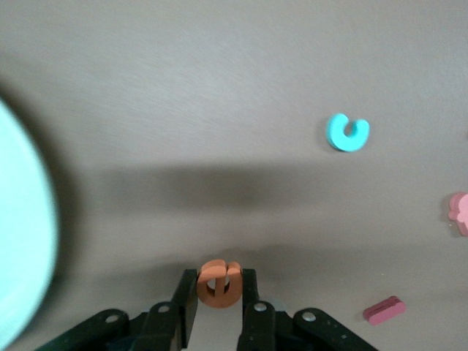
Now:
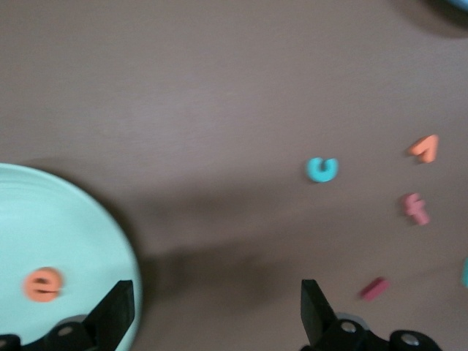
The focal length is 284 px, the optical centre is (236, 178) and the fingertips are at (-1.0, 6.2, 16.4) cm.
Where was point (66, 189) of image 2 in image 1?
out of view
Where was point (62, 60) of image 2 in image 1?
out of view
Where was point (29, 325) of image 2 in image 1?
out of view
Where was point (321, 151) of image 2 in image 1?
[350, 107]
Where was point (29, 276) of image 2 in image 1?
out of view
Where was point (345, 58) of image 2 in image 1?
out of view
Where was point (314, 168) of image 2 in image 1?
[336, 130]
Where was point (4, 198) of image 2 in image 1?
out of view
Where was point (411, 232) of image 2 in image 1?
[452, 245]
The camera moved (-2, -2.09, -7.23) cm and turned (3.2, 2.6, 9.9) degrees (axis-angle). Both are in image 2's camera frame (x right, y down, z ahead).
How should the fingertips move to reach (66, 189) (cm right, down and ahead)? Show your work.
Same point in image 1: out of view, so can't triangulate
Estimated depth ≈ 20.4 cm
Right of the camera = (x − centre x) × depth ÷ focal length = (66 − 236) × 20.4 ÷ 284 = -12.2 cm
Down from the camera = (y − centre y) × depth ÷ focal length = (189 − 178) × 20.4 ÷ 284 = 0.8 cm
Offset = (right, down, depth) − fingertips = (-12.2, 0.8, 20.4) − (-1.0, 6.2, 16.4) = (-11.2, -5.4, 4.0) cm
Between the fingers? no
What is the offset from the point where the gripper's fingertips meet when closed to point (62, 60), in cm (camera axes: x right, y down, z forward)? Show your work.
Same point in image 1: out of view, so can't triangulate
Estimated depth ≈ 21.9 cm
Right of the camera ≈ -13.6 cm
Down from the camera ≈ -9.2 cm
Offset = (right, down, depth) − fingertips = (-13.6, -9.2, 21.9) − (-1.0, 6.2, 16.4) = (-12.6, -15.4, 5.5) cm
Between the fingers? no
